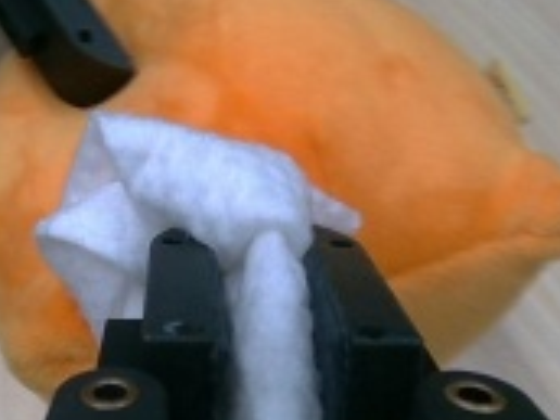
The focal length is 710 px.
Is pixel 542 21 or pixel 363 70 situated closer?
pixel 363 70

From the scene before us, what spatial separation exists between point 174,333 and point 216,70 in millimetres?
84

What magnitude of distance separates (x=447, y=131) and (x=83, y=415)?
0.089m

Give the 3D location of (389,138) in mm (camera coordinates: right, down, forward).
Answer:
(18, -12, 127)

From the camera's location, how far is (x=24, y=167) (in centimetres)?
12.5

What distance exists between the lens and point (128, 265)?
0.321ft

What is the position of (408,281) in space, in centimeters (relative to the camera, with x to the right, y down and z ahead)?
(2.3, 1.3, 13.2)

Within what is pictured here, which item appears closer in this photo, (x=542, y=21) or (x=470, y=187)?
(x=470, y=187)

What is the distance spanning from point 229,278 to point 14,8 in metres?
0.083

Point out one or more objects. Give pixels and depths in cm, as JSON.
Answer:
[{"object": "plush toy", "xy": [336, 83], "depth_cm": 13.1}, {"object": "folded white wipe", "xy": [190, 187], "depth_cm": 9.8}]

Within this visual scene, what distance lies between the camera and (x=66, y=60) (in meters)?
0.132

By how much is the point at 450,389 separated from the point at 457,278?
0.211 ft

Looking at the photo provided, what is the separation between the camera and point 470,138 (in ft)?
0.436

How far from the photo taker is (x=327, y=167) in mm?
126

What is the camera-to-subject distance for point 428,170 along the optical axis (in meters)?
0.127

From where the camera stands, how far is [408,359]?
0.074m

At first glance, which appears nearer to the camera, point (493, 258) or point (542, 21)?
point (493, 258)

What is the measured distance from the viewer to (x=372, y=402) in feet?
0.245
